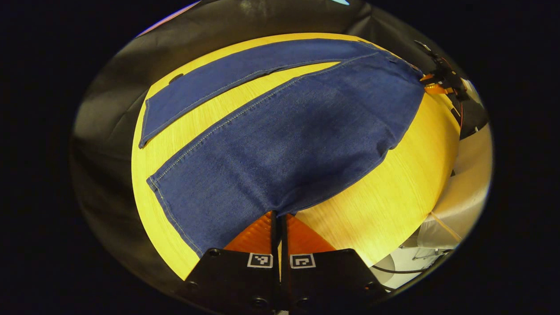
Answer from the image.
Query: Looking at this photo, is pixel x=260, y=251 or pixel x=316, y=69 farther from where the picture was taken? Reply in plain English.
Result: Between pixel x=260, y=251 and pixel x=316, y=69, the more distant from the lens is pixel x=316, y=69.
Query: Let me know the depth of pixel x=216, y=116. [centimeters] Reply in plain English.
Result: Along the camera's viewing axis, pixel x=216, y=116 is 19.2 centimetres out.
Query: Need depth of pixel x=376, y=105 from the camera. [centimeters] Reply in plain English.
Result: Pixel x=376, y=105 sits 17.9 centimetres from the camera.
